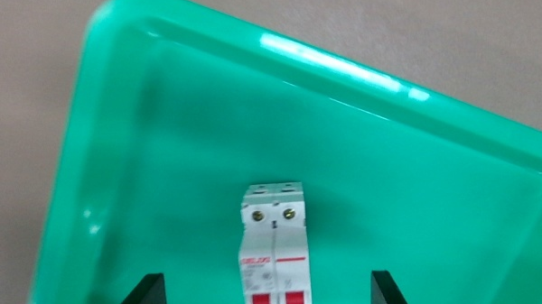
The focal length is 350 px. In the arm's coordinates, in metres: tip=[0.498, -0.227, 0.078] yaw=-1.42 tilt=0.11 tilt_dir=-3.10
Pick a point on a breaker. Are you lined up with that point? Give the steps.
Breaker: at (275, 253)
Where the gripper would land: (270, 258)
Offset right in the picture ≈ 0.003 m
Offset up in the picture ≈ 0.003 m
Picture right, in the arm's axes = (cos(yaw), sin(yaw)) = (cos(-1.42), sin(-1.42)) = (0.150, -0.989)
Picture up, in the arm's axes = (-sin(yaw), cos(yaw)) = (0.989, 0.150)
Move = offset right × picture right + offset up × picture up = 0.003 × (0.150, -0.989) + 0.003 × (0.989, 0.150) = (0.003, -0.003) m
Goal = tip + move = (0.498, -0.227) + (0.003, -0.003) = (0.501, -0.230) m
Length of the move = √(0.003² + (-0.003)²) = 0.004 m
Lined up (within 0.02 m)? 0.004 < 0.02, so yes
